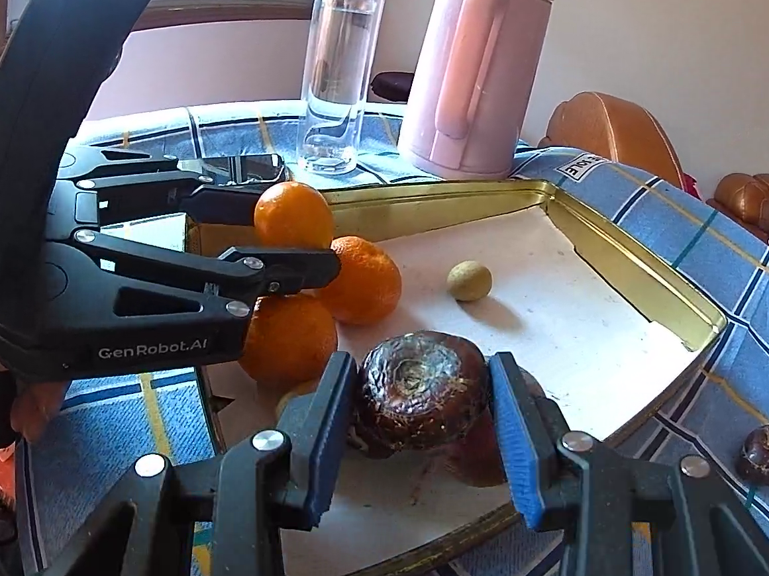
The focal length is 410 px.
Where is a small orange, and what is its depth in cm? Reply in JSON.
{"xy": [290, 216], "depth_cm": 16.9}
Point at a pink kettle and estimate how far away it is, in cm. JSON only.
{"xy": [485, 33], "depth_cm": 30.2}
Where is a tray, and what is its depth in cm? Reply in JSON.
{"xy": [434, 518], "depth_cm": 13.1}
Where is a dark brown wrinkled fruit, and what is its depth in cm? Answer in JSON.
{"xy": [422, 395], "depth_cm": 10.4}
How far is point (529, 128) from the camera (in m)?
2.35
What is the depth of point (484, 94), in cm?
37.8
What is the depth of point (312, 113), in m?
0.36
